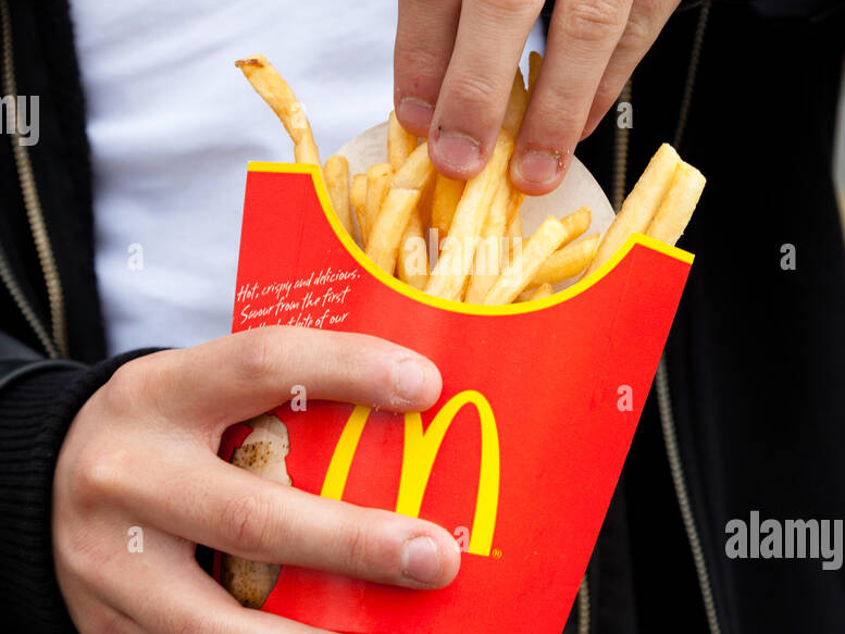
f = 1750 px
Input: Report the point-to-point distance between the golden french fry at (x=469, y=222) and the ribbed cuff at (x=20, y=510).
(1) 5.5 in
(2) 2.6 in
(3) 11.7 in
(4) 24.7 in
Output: 1
